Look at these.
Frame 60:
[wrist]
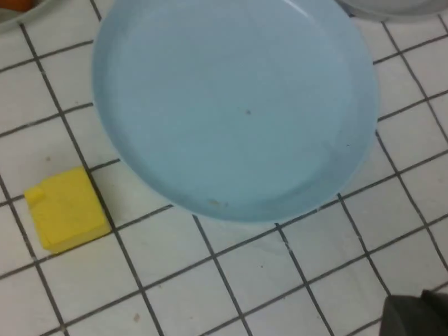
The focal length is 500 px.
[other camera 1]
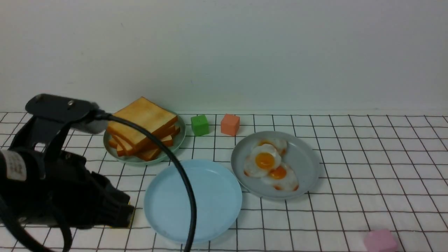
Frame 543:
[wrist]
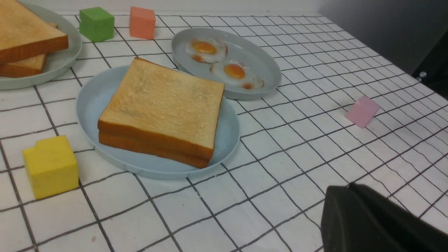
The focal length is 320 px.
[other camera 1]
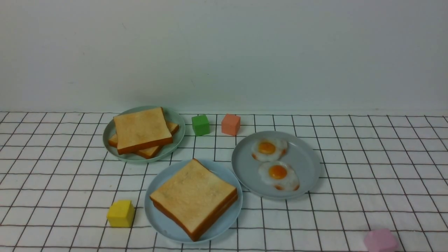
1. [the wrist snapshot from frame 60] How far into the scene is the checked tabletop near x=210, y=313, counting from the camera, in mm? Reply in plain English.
Maybe 312 mm.
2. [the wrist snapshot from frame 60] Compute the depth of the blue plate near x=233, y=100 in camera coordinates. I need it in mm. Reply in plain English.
Around 348 mm.
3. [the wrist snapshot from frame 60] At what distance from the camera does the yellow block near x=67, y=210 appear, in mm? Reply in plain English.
About 275 mm from the camera.
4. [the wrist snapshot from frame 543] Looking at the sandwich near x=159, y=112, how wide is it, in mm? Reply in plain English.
Looks like 120 mm.
